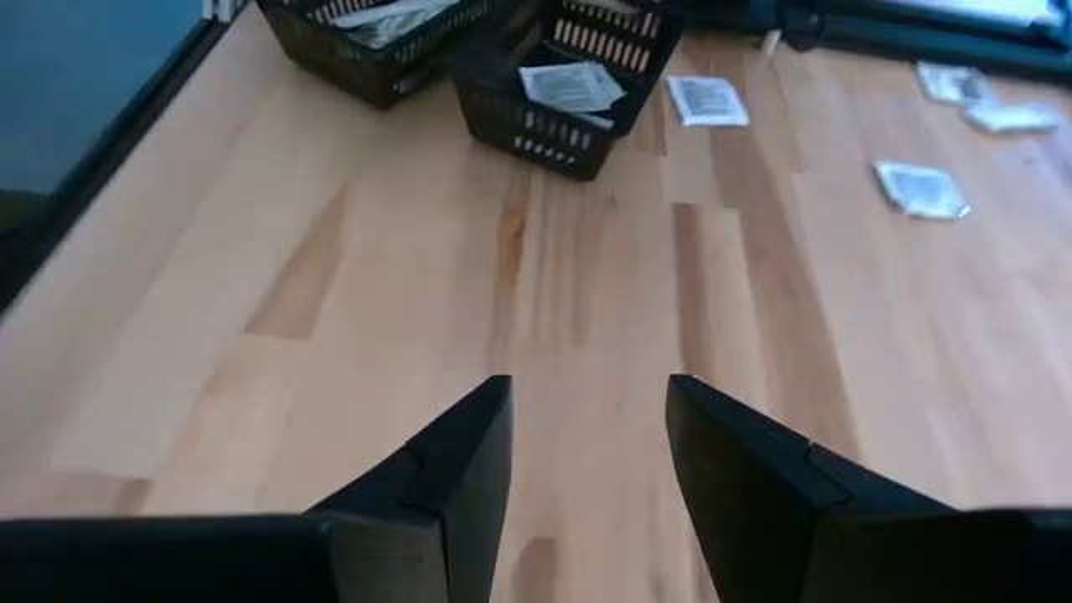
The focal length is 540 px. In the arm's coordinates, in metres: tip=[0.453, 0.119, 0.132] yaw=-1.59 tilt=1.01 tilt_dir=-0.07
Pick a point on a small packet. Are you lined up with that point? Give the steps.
Small packet: pixel (922, 190)
Spot straight below the gripper: (544, 553)
Gap right in the picture ~ 0.266 m
Gap up in the picture ~ 0.244 m
Picture right, in the arm's axes = (cos(yaw), sin(yaw)) = (cos(-1.59), sin(-1.59)) = (-0.019, -1.000)
Picture up, in the arm's axes = (-sin(yaw), cos(yaw)) = (1.000, -0.019)
Move = gap right * picture right + gap up * picture up = 0.266 * (-0.019, -1.000) + 0.244 * (1.000, -0.019) = (0.239, -0.271) m
Goal = tip + move = (0.453, 0.119) + (0.239, -0.271) = (0.692, -0.152) m
Distance to move = sqrt(0.239**2 + (-0.271)**2) = 0.361 m
Lined up (within 0.02 m)? 0.361 >= 0.02, so no
